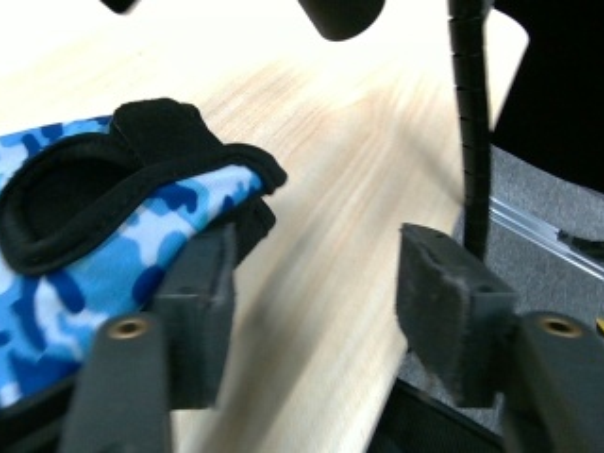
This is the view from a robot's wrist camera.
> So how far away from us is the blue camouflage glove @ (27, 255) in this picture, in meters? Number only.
0.09
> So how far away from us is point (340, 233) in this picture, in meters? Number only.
0.16
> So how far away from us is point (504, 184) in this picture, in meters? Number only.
1.24
